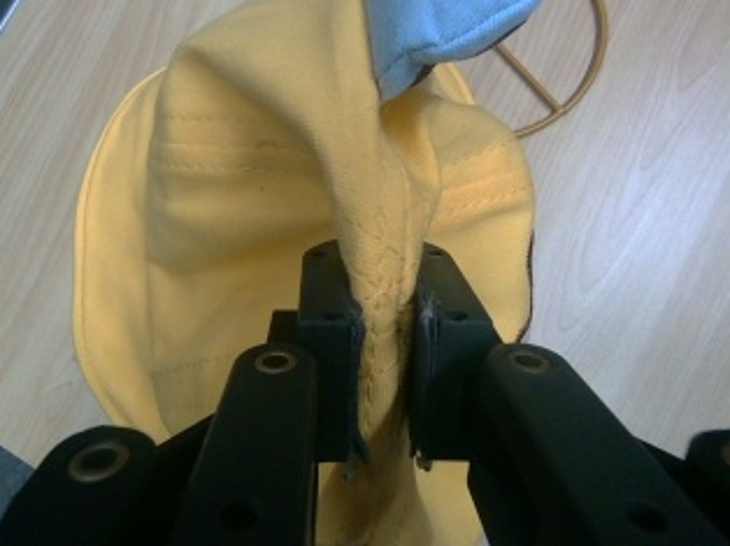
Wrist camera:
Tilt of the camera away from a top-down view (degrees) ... 7
